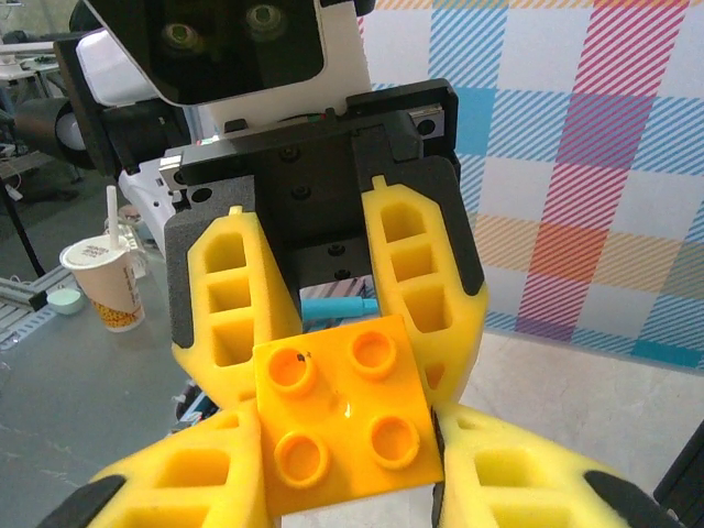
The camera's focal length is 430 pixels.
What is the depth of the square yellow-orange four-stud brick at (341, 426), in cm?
7.6
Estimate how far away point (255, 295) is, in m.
0.109
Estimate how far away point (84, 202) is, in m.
2.941
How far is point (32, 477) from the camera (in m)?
0.491
